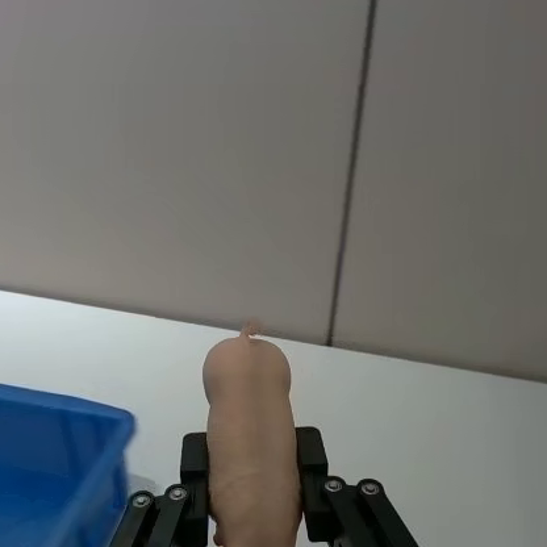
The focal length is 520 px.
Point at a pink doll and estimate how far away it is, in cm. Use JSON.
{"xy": [249, 435], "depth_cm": 15.9}
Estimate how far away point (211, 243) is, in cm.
53.8
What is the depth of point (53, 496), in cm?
37.0
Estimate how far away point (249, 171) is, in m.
0.49
